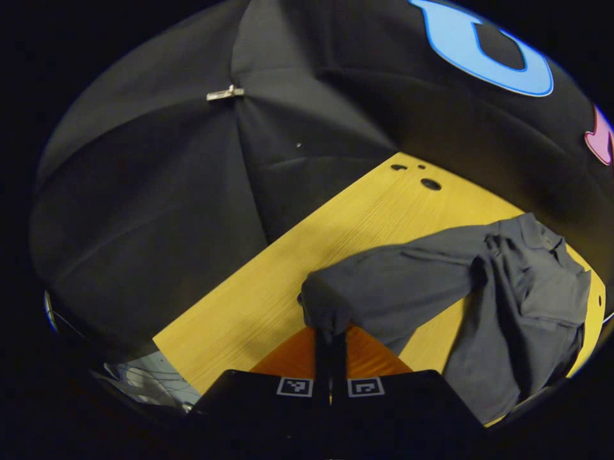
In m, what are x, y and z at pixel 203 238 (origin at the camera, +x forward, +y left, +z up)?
(0.546, 0.306, -0.026)

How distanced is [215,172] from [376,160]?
1.523 ft

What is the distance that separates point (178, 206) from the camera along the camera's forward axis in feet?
1.50

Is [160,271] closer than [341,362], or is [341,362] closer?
[341,362]

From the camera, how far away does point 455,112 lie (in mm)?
293

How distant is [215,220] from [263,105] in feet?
1.27

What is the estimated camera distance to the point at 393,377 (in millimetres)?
60

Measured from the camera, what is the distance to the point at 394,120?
1.425 ft

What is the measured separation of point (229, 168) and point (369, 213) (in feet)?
1.30

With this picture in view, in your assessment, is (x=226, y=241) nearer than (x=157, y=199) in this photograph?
No

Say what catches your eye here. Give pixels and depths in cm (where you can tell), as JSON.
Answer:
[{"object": "metal clip", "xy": [224, 94], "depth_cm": 37.4}, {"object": "shirt", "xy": [524, 319]}, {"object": "table", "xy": [281, 281], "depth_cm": 24.3}]

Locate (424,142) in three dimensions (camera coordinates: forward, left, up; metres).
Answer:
(0.440, -0.307, 0.274)

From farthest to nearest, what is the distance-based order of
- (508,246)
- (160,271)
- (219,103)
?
(160,271)
(219,103)
(508,246)

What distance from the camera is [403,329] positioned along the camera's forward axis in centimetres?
18.0

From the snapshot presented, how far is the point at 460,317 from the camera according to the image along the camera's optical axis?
17.6cm

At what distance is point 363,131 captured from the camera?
1.672 ft

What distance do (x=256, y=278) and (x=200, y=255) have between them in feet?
1.34

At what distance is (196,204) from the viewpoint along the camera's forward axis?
0.49 meters
